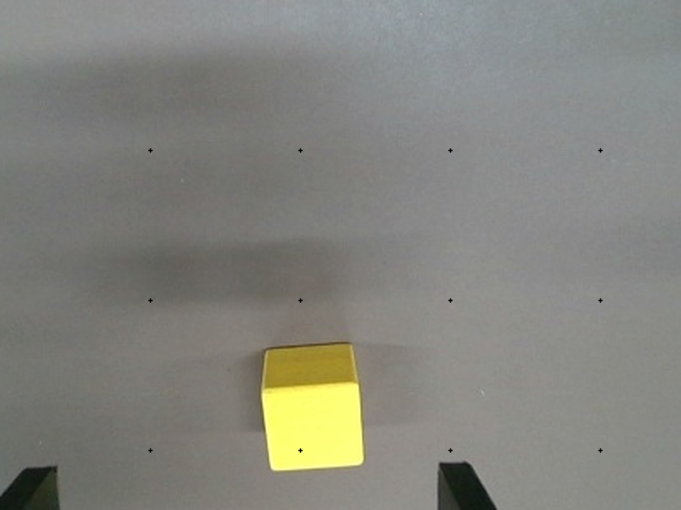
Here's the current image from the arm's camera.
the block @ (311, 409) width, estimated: 2.0 in
